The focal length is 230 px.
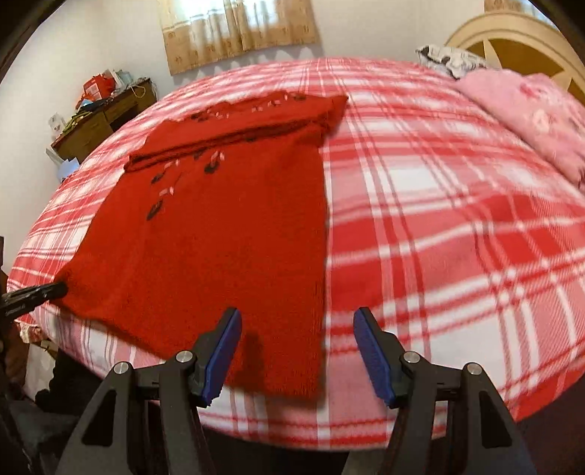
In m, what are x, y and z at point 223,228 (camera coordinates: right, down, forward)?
(-0.058, -0.008, 0.187)

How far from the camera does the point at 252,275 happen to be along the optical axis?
14.9 centimetres

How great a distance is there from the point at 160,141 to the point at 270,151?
0.859ft

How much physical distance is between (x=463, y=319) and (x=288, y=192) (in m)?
0.166

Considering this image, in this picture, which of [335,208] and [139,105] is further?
[139,105]

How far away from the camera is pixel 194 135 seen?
33.9cm

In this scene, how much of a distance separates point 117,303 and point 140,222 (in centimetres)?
10.3

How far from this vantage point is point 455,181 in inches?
6.71

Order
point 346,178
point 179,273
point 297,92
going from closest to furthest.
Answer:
point 179,273 → point 346,178 → point 297,92

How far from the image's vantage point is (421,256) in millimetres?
128

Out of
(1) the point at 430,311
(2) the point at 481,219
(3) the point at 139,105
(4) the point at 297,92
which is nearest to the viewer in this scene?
(1) the point at 430,311

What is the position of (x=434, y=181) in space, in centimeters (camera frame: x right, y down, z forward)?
(13.0, -5.3, 17.7)

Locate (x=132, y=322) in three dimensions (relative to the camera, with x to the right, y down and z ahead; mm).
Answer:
(-132, 67, 145)

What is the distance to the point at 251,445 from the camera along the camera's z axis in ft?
0.286

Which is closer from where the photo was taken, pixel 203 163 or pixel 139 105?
pixel 203 163

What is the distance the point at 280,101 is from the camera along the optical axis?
404 millimetres

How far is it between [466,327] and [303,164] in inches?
7.88

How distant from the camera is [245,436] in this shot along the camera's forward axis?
9.1 centimetres

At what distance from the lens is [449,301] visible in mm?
107

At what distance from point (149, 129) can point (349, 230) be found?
0.692 metres

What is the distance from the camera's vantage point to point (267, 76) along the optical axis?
0.718 meters

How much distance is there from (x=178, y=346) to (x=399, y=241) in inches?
6.50

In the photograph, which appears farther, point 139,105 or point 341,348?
point 139,105
